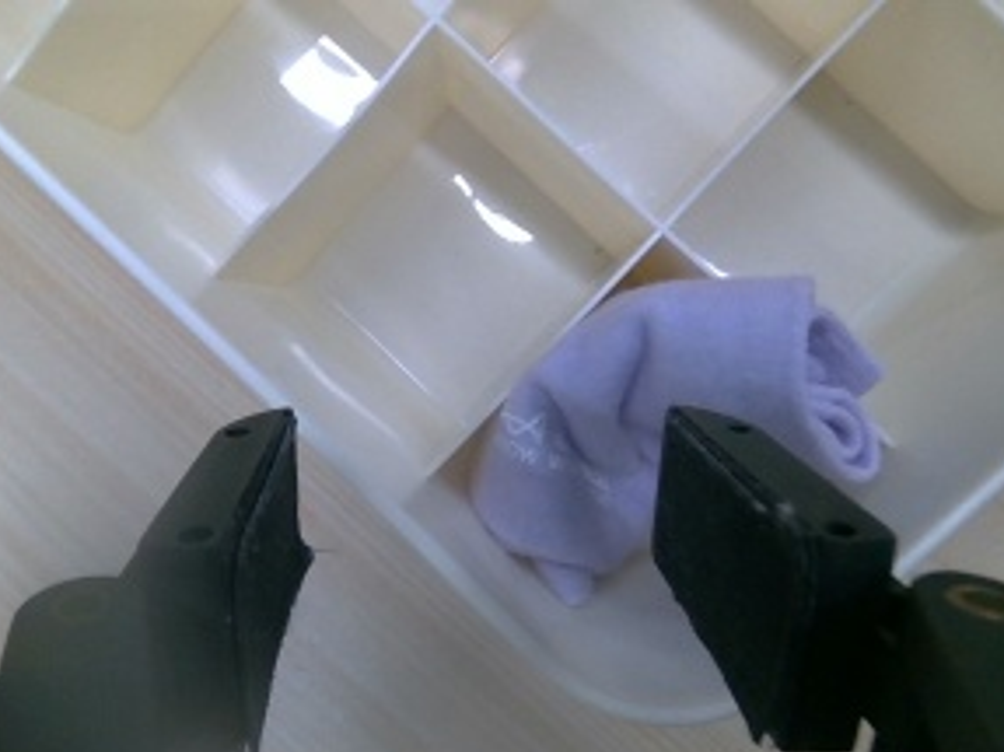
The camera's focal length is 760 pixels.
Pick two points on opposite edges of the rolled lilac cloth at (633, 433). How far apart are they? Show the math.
Physical size ≈ 7.5 cm
Edge pixels: (474, 502), (856, 337)
Size in pixels = √((856 - 474)² + (502 - 337)²) = 416 px
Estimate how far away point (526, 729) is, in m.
0.20
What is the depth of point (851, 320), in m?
0.18
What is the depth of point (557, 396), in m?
0.14
